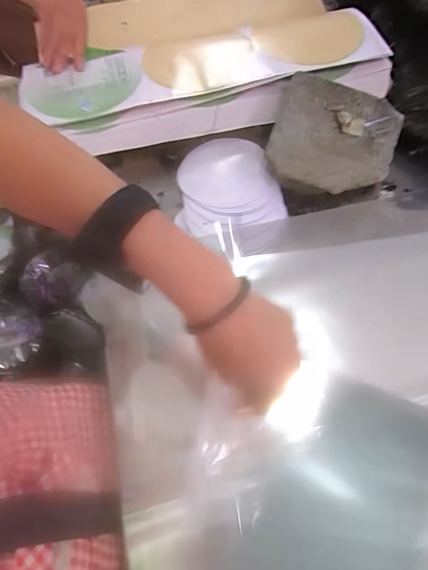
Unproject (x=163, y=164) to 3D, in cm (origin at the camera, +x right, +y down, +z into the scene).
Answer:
(-6.5, -15.8, 48.1)

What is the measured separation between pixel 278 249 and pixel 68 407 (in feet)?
0.905

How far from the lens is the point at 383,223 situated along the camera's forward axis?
1.453 feet

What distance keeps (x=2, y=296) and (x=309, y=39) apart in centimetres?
82.6

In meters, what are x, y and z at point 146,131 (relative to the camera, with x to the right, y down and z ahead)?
(-0.086, -0.197, 0.473)

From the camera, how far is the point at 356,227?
43.9 centimetres

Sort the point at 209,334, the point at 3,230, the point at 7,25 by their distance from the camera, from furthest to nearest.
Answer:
1. the point at 3,230
2. the point at 7,25
3. the point at 209,334

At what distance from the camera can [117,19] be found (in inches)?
24.19

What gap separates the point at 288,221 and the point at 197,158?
154 mm

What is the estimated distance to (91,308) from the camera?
0.919m

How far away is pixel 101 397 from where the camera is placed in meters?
0.388

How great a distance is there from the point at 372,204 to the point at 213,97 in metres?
0.247

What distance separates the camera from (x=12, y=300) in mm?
880

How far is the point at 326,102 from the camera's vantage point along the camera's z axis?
460 mm

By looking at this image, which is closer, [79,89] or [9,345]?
[79,89]

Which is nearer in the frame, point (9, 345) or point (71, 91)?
point (71, 91)

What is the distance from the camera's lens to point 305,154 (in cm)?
44.5

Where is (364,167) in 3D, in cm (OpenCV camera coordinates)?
(18.3, -14.3, 44.9)

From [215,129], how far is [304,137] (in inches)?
4.62

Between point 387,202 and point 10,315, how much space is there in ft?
2.771

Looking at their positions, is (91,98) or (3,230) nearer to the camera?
(91,98)

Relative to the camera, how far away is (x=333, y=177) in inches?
17.50

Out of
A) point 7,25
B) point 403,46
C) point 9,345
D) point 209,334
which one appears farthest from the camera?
point 9,345
